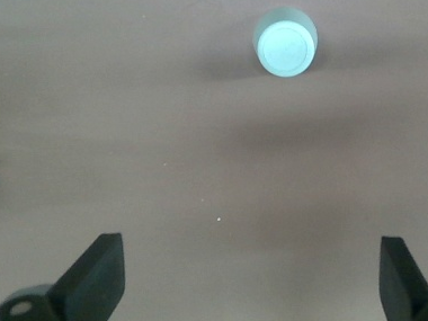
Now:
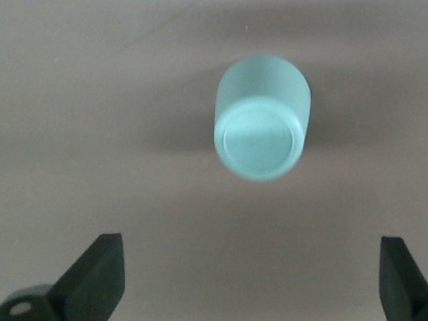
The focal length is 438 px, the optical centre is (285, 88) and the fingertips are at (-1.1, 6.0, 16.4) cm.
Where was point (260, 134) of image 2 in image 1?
[286, 44]
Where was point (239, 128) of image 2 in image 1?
[273, 40]
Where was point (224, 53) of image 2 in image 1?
[258, 6]
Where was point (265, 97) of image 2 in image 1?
[289, 21]
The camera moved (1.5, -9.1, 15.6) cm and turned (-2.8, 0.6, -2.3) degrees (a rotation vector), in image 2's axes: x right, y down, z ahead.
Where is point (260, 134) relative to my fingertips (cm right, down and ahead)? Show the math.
Match in image 1: (286, 44)
Lens distortion: small
Without the rotation = (286, 44) rotated by (2.8, -0.6, 2.3) degrees = (284, 22)
Shift in y = 22 - 134 = -112 px
Pixels from centre = 22 - 88 = -66 px
Depth = (focal length · move down - pixels from centre · move ahead) / shift = (438 · (-9.1) - (-66) · 15.6) / (-112) = (-3985.8 - (-1029.6)) / (-112) = -2956.2 / (-112) = 26.4 cm
Right of the camera = (x - centre x) · depth / focal length = (260 - 285) · 26.4 / 438 = -1.5 cm
Down from the camera = (y - centre y) · depth / focal length = (134 - 88) · 26.4 / 438 = 2.8 cm
Offset = (right, down, depth) - fingertips = (-1.5, 2.8, 26.4) - (-1.1, 6.0, 16.4) = (-0.4, -3.2, 10.0) cm
Between the fingers? no
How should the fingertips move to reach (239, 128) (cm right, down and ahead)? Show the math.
Match in image 1: (273, 40)
Lens distortion: small
Without the rotation = (273, 40) rotated by (2.8, -0.6, 2.3) degrees = (271, 18)
Shift in y = 18 - 128 = -110 px
Pixels from centre = 18 - 88 = -70 px
Depth = (focal length · move down - pixels from centre · move ahead) / shift = (438 · (-9.1) - (-70) · 15.6) / (-110) = (-3985.8 - (-1092)) / (-110) = -2893.8 / (-110) = 26.3 cm
Right of the camera = (x - centre x) · depth / focal length = (239 - 285) · 26.3 / 438 = -2.8 cm
Down from the camera = (y - centre y) · depth / focal length = (128 - 88) · 26.3 / 438 = 2.4 cm
Offset = (right, down, depth) - fingertips = (-2.8, 2.4, 26.3) - (-1.1, 6.0, 16.4) = (-1.7, -3.6, 9.9) cm
Between the fingers? no
